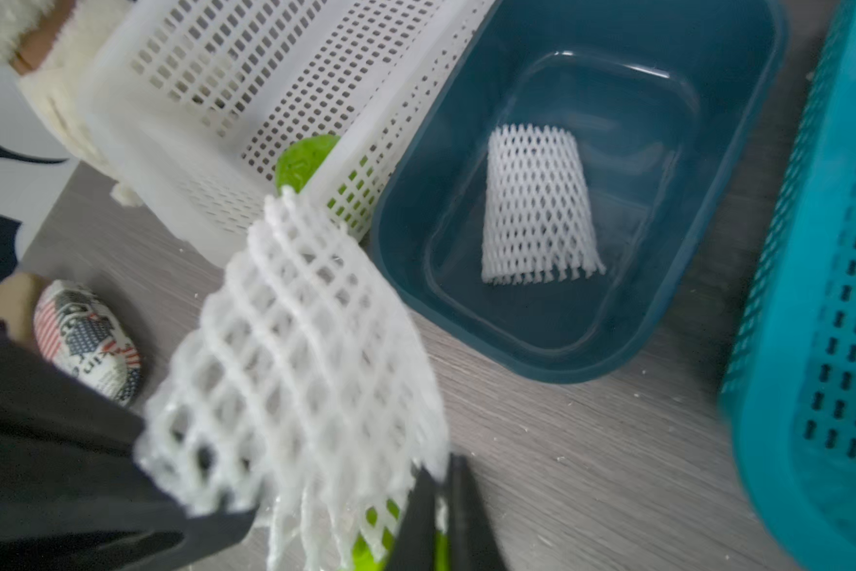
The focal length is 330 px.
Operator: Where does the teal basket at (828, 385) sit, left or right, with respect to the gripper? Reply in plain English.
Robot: Easy: right.
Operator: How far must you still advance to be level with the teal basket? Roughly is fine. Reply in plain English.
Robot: 71 millimetres from the fingertips.
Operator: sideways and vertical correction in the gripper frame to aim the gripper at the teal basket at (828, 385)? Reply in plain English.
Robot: Move 198 millimetres right and 34 millimetres down.
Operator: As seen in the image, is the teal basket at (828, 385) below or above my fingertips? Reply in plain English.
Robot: In the image, the teal basket at (828, 385) is above the fingertips.
